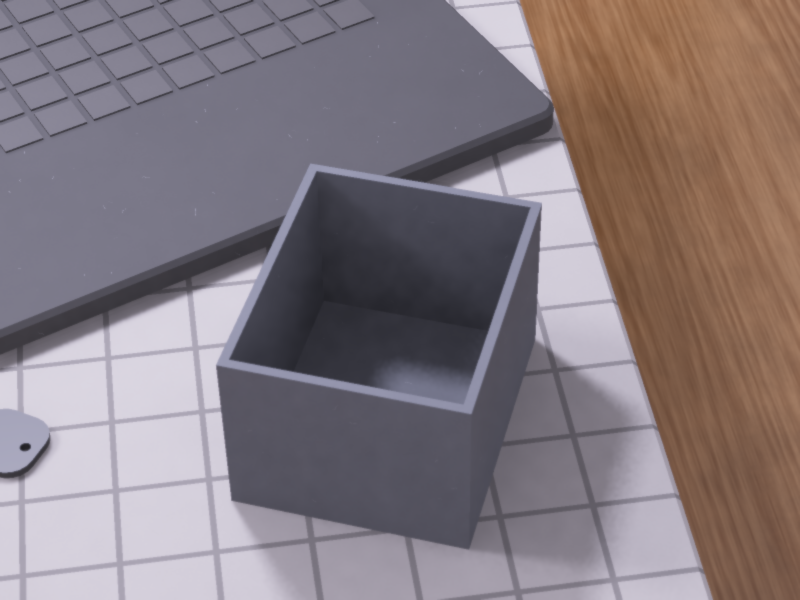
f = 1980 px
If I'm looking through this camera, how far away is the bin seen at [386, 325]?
Approximately 72.0 cm.
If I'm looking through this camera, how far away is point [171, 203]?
Approximately 75.5 cm.
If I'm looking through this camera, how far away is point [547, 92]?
Approximately 82.2 cm.
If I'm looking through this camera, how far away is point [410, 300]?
Approximately 71.7 cm.
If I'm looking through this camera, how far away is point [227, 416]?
Approximately 63.5 cm.
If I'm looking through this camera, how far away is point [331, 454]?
Approximately 63.4 cm.
